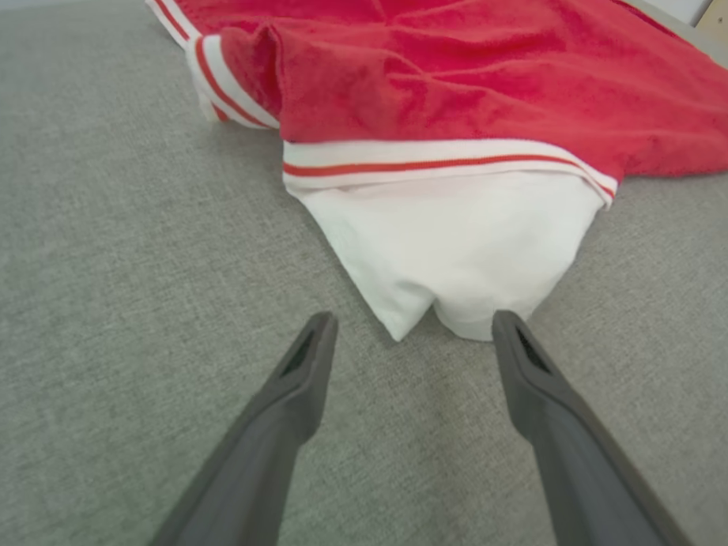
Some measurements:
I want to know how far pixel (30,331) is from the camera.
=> Approx. 118 mm.
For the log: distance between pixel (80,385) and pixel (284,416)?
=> Approx. 73 mm.
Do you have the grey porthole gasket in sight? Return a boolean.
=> False
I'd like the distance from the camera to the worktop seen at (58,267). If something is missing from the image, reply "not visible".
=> Approx. 130 mm.
